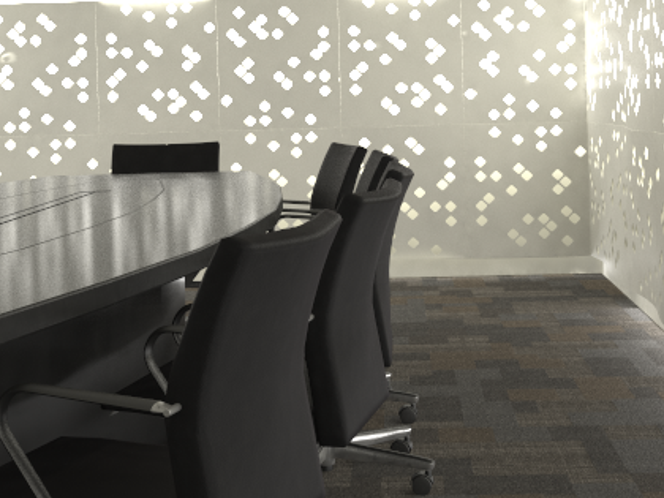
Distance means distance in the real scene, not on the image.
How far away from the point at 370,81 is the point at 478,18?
603 millimetres

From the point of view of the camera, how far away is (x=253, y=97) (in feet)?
22.4

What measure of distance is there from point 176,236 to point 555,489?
1.13m

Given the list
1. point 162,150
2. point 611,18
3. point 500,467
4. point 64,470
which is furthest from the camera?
point 611,18

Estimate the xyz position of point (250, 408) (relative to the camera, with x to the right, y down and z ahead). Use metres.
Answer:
(-0.11, 0.21, 1.91)

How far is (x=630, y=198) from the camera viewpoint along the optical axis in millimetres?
5556

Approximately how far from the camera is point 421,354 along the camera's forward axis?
4.98 m

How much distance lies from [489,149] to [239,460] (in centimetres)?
505

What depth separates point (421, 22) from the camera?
674 cm

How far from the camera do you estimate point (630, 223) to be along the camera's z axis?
5.59 m

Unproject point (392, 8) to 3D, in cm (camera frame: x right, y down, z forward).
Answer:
(30, -119, 687)

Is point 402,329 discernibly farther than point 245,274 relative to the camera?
Yes

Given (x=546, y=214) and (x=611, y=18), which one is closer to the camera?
(x=611, y=18)

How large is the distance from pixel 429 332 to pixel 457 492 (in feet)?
7.02

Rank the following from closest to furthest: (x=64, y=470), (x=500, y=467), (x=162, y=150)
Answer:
(x=64, y=470) → (x=500, y=467) → (x=162, y=150)

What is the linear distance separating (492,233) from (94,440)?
4.69m

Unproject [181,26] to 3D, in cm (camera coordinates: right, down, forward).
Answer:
(-74, -109, 680)

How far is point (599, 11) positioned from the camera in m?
6.24

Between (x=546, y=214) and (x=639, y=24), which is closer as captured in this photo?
(x=639, y=24)

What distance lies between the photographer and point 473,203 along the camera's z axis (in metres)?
6.81

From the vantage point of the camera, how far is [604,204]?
6.76 meters

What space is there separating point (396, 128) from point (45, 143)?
1733 mm

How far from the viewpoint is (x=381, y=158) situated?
3830 mm
